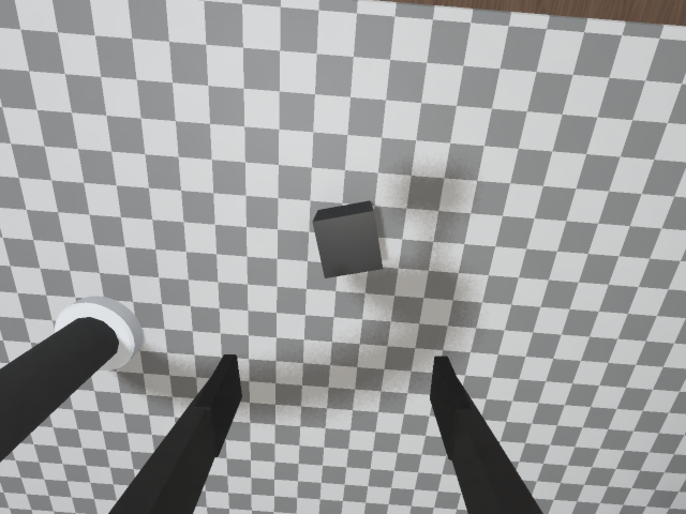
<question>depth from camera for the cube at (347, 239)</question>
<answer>~30.0 cm.</answer>
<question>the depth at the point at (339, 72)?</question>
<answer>~30.6 cm.</answer>
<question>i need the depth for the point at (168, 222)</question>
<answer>~35.5 cm.</answer>
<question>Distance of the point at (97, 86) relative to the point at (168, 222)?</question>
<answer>~13.8 cm.</answer>
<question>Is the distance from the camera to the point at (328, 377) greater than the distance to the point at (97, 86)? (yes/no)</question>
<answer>Yes.</answer>
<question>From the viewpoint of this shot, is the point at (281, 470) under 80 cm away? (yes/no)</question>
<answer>Yes.</answer>
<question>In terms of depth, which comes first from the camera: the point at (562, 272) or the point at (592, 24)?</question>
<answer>The point at (592, 24).</answer>
